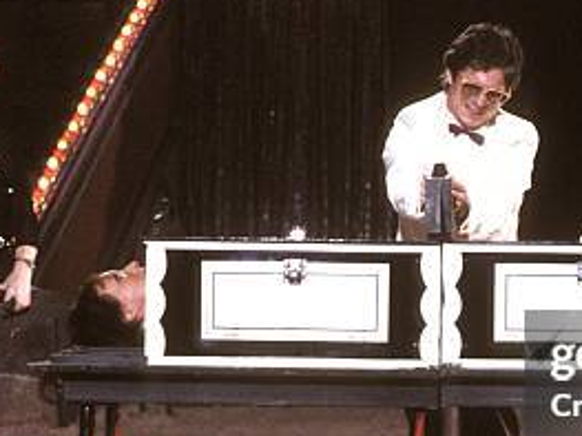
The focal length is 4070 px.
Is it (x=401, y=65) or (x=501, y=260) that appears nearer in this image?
(x=501, y=260)

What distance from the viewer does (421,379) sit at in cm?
1209

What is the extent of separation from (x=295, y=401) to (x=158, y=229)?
2.72 ft

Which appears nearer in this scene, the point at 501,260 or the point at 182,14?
the point at 501,260

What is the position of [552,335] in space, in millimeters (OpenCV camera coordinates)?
(780, 350, 12154)

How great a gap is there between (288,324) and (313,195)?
59.6 feet

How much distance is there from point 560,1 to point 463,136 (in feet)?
59.1

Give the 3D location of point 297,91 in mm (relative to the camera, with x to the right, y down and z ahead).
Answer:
(50, -945, 30529)

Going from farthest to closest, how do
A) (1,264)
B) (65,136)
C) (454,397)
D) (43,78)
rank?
(43,78), (65,136), (1,264), (454,397)

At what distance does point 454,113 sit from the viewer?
545 inches

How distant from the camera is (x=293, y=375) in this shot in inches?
476

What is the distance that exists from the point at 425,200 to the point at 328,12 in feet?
59.0

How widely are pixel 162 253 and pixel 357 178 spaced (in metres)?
18.3

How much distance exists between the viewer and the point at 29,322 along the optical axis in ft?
48.2

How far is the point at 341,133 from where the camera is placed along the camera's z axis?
100 ft

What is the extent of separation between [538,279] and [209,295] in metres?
0.99

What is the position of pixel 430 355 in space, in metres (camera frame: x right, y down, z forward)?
(0.42, 0.41, 12.24)

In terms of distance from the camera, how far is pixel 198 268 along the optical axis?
481 inches

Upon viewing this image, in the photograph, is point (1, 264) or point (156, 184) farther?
point (156, 184)

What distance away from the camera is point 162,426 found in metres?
26.3

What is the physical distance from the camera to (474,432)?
13666 millimetres

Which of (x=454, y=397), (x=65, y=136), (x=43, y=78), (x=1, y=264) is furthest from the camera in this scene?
(x=43, y=78)

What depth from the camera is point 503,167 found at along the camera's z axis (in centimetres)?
1395
